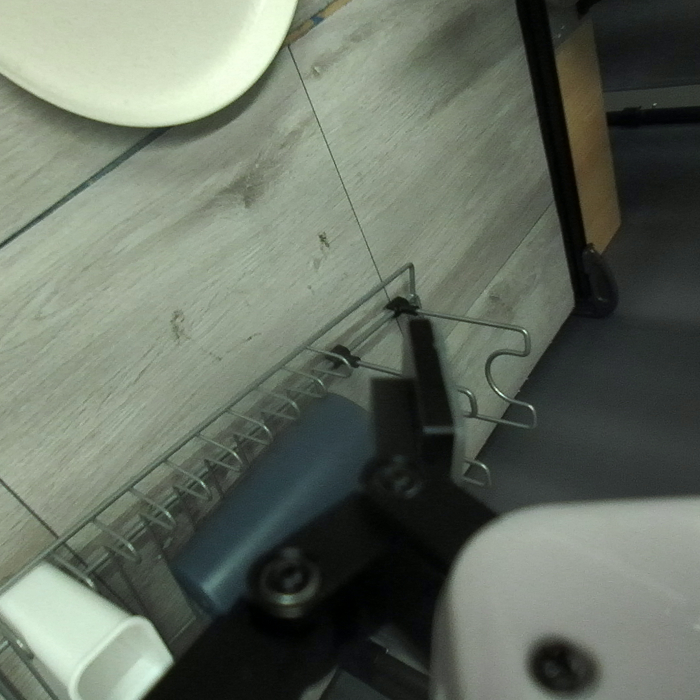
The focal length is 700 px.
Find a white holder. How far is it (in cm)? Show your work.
Pixel: (98, 650)
Edges: (38, 669), (121, 609)
Size in the image = sqrt((121 - 38)^2 + (669 - 609)^2) = 102 px
True size: about 4.5 cm
Distance = focal length * true size / size in the image = 700 * 4.5 / 102 = 30.9 cm
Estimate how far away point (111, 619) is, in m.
0.322
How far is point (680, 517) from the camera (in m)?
0.081
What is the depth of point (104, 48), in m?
0.370
